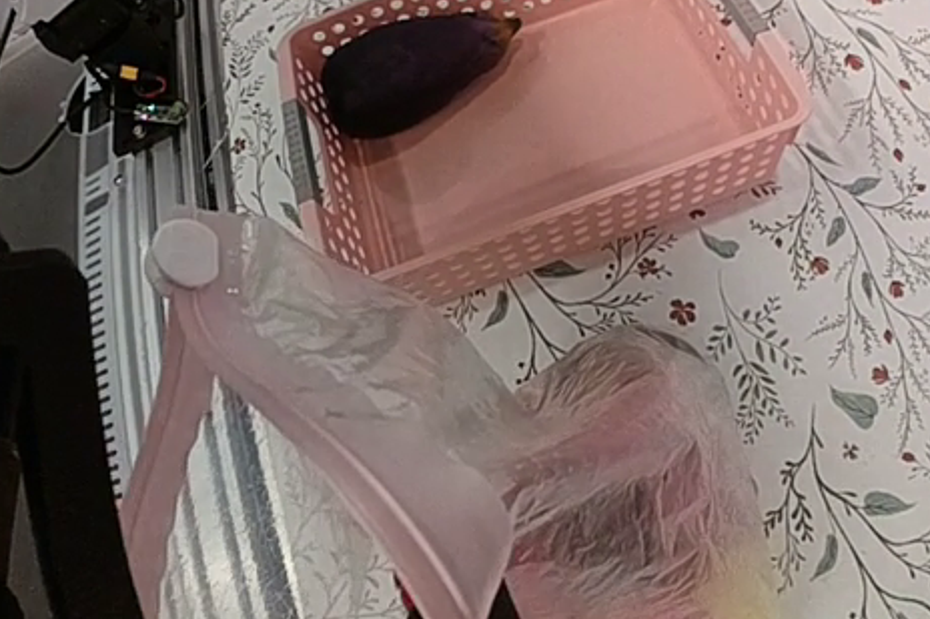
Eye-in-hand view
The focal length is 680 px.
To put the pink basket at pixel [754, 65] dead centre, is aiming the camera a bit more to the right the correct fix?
yes

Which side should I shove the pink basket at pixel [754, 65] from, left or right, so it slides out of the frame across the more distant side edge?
right

